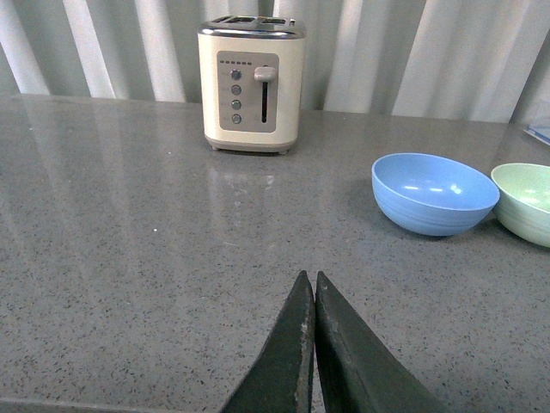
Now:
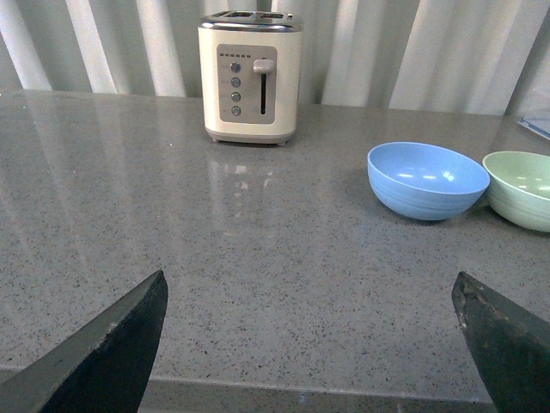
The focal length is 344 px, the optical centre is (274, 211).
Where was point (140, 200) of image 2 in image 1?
[136, 212]
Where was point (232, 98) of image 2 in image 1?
[232, 106]
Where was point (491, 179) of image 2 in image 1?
[501, 193]
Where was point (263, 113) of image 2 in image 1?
[264, 121]
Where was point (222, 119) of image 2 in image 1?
[222, 127]
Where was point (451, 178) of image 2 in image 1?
[458, 191]
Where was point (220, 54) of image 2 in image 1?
[220, 61]
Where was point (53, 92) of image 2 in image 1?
[51, 97]
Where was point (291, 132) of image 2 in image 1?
[293, 141]
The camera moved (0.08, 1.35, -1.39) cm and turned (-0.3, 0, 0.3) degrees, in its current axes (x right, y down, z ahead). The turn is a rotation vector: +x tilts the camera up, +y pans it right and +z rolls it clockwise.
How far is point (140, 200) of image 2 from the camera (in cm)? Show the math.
Same point in image 1: (136, 212)
Lens distortion: small
Without the rotation = (136, 212) rotated by (0.3, 0, -0.3) degrees = (136, 211)
Disparity in y = 211 − 200 = 11 px
Pixels from centre = 211 − 211 = 0 px
Depth = (focal length × move down − pixels from centre × move ahead) / disparity = (344 × 1.35 − 0 × (-1.39)) / 11 = (464.4 − 0) / 11 = 464.4 / 11 = 42.2 cm
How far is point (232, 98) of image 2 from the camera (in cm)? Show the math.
Same point in image 1: (232, 106)
Lens distortion: small
Without the rotation = (232, 106) rotated by (0.3, 0, -0.3) degrees = (231, 104)
Disparity in y = 104 − 98 = 6 px, too small to triangulate
Estimated depth ≈ 51.0 cm
